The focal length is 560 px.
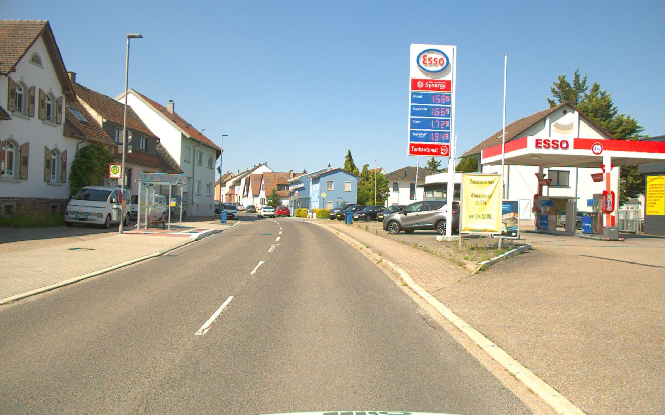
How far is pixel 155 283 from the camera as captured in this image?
34.9 ft

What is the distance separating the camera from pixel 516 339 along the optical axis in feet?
21.2

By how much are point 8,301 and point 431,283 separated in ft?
23.9

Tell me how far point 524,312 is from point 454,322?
1.26 metres

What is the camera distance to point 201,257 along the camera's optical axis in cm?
1619

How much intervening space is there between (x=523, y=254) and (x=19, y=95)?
2370 cm

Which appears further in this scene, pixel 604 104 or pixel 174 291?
pixel 604 104

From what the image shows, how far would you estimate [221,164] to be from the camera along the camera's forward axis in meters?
59.2

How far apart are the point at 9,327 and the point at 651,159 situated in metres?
32.0

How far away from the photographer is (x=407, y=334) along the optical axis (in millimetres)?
6655

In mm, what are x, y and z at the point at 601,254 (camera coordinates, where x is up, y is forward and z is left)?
(-1527, 17936, -8465)

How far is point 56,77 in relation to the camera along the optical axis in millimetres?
29322

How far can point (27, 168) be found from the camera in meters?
26.9

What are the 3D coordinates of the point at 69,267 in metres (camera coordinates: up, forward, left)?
(-1.38, 12.81, 6.15)

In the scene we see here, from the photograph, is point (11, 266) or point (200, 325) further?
point (11, 266)

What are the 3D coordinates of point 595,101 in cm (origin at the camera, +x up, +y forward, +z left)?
(1049, 5986, -2759)

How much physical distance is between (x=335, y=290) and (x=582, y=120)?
4439 centimetres

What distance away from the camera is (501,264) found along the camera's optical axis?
46.0ft

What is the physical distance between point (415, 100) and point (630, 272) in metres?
10.9

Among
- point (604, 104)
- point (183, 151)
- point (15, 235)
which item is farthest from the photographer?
point (604, 104)

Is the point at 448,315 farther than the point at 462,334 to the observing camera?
Yes

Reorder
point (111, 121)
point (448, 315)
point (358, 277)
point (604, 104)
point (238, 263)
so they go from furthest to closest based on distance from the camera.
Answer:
point (604, 104), point (111, 121), point (238, 263), point (358, 277), point (448, 315)

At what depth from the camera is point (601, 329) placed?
22.8 ft
